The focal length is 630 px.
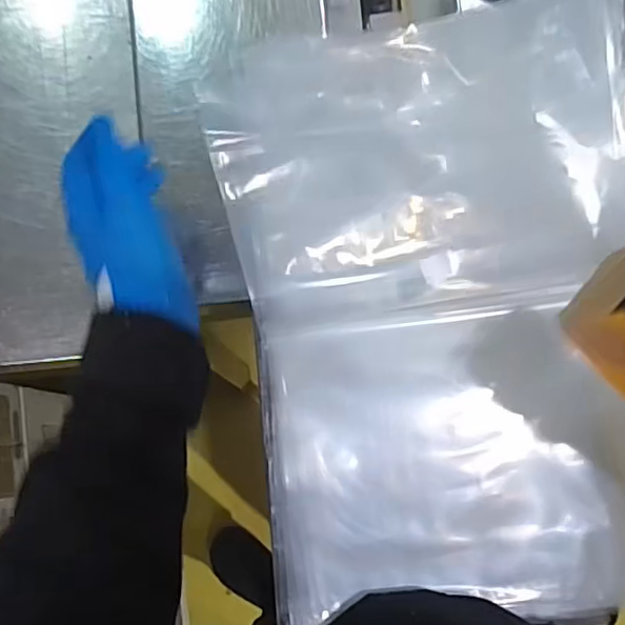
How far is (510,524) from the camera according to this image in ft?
1.47

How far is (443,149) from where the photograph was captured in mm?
481

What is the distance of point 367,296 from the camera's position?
18.59 inches

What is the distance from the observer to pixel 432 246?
1.551 ft

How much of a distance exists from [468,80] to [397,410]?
0.24m

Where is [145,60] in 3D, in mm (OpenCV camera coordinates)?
(-132, -193, 534)

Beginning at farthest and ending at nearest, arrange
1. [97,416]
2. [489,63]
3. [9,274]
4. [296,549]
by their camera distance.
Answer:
[9,274] → [489,63] → [296,549] → [97,416]

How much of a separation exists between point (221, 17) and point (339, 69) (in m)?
0.11

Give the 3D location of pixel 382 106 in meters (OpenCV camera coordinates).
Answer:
(0.051, -0.146, 0.495)

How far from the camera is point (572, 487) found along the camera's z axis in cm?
45.2

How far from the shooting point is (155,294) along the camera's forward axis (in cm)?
35.8

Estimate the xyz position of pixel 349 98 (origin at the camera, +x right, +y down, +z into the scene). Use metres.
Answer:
(0.027, -0.153, 0.496)

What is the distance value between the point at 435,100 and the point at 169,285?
251mm

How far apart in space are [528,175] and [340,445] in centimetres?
23.3

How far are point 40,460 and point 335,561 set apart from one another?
0.23 metres

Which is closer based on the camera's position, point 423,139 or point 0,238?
point 423,139

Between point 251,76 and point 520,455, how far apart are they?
34.6 centimetres

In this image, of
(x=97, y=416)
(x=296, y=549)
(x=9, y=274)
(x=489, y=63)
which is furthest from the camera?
(x=9, y=274)

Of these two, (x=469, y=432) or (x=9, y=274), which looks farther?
(x=9, y=274)

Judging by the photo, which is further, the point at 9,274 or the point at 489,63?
the point at 9,274

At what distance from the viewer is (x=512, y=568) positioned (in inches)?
17.32

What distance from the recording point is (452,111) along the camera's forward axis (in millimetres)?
486

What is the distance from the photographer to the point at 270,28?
0.53 meters
